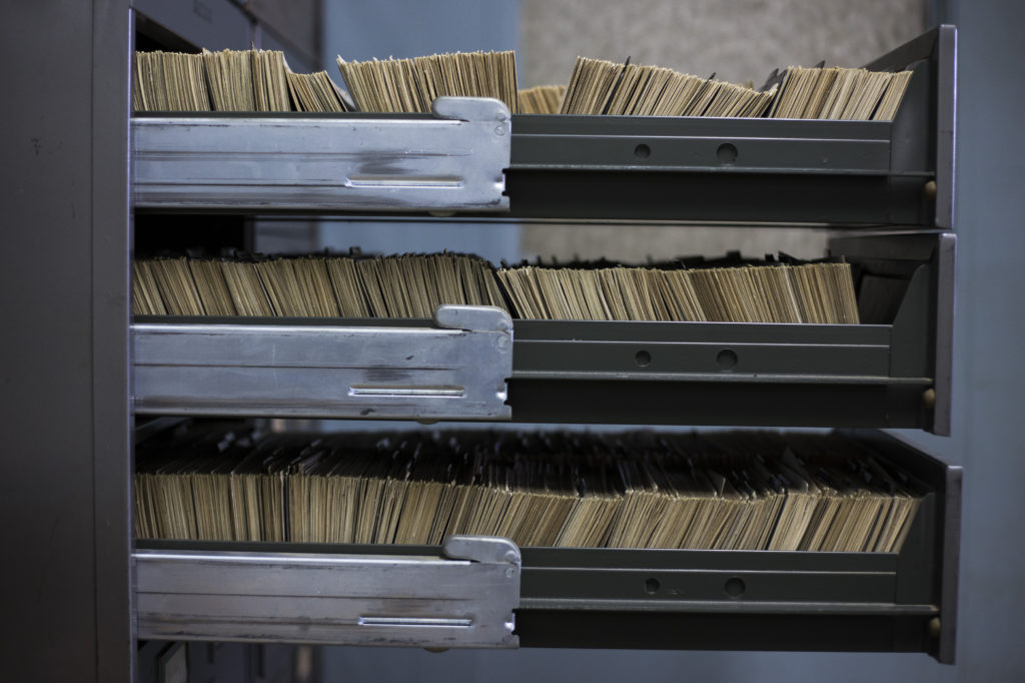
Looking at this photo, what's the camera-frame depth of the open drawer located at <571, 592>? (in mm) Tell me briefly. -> Estimated at 896 millimeters.
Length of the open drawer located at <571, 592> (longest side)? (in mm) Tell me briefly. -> Around 600 millimeters long.
